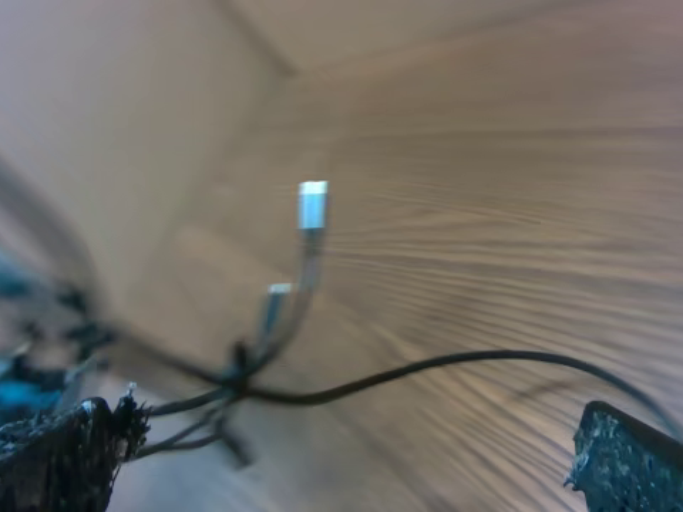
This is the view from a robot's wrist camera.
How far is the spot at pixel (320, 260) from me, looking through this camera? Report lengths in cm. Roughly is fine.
52

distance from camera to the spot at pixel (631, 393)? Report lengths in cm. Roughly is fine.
24

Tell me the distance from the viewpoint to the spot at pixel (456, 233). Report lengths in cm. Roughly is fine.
39

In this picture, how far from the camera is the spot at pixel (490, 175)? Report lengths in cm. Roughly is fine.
40

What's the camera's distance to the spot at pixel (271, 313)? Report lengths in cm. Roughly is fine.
53

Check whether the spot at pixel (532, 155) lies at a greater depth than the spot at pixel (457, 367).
yes

